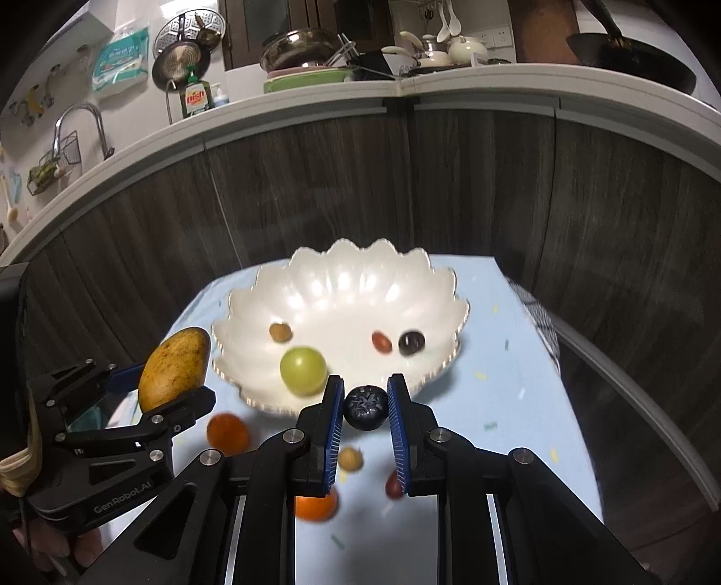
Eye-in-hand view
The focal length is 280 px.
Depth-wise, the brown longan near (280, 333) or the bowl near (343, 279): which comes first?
Should be the brown longan.
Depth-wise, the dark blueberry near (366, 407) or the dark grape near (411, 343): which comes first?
Should be the dark blueberry.
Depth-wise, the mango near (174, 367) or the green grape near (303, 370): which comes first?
Should be the mango.
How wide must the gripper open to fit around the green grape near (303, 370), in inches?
About 1.9 in.
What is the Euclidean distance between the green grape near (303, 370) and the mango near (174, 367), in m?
0.134 m
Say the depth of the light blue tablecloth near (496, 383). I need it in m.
Depth: 0.260 m.
